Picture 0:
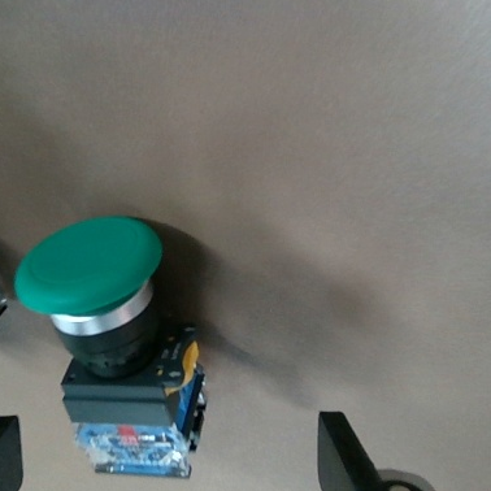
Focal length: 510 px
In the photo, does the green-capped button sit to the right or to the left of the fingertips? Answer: left
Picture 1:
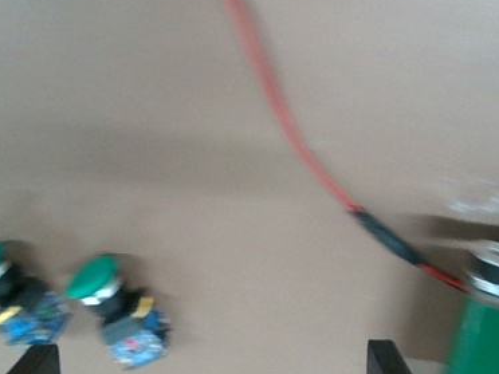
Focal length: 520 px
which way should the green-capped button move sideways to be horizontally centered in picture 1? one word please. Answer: right
